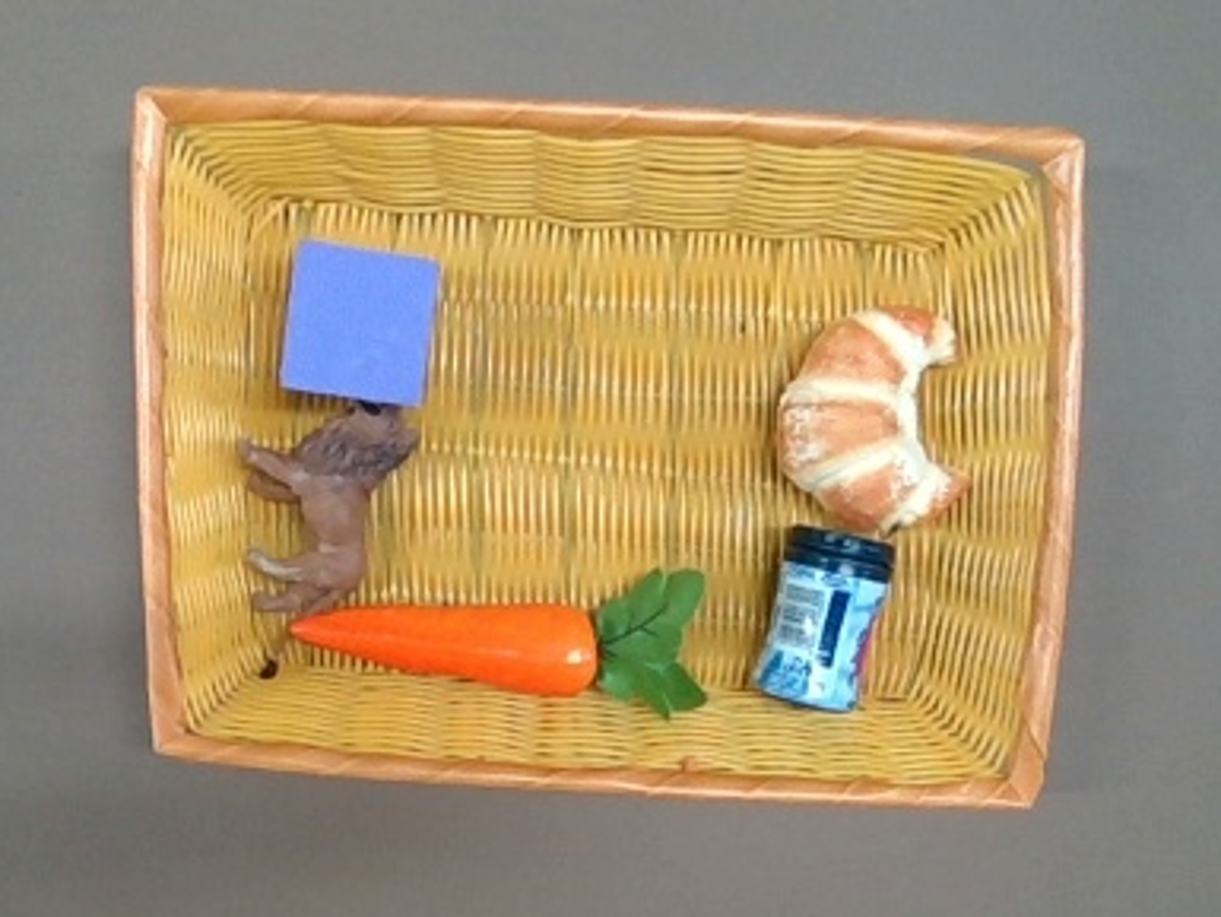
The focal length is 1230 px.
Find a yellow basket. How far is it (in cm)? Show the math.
Location: (651, 261)
Edges: (141, 429), (1073, 468)
Size in pixels = √((1073 − 141)² + (468 − 429)²) = 933 px
Actual size ≈ 39.2 cm
Distance = focal length × actual size / size in pixels = 1230 × 39.2 / 933 = 51.7 cm
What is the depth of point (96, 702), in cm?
59.7
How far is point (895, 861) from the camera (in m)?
0.600
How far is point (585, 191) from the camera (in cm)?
53.8
